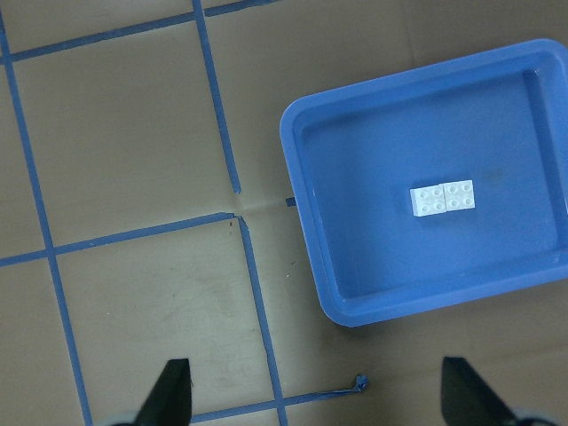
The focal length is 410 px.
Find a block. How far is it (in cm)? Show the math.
Pixel: (427, 199)
Edge pixels: (412, 203), (444, 198)
Size in pixels = sqrt((444 - 412)**2 + (203 - 198)**2) = 32 px
Real size ~ 3.6 cm
Depth = focal length * real size / size in pixels = 410 * 3.6 / 32 = 46.1 cm
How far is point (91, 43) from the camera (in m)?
0.496
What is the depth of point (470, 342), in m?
0.497
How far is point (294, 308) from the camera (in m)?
0.501
